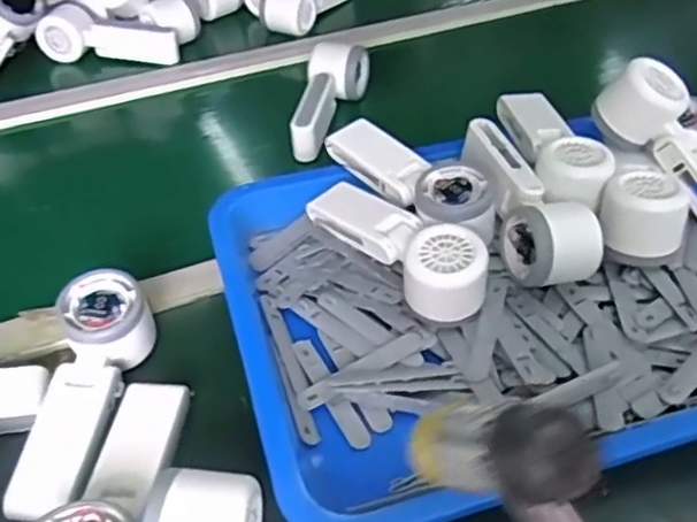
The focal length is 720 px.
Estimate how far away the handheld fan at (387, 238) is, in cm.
53.9
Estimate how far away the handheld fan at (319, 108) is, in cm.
75.1
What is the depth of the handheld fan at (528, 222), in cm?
55.5
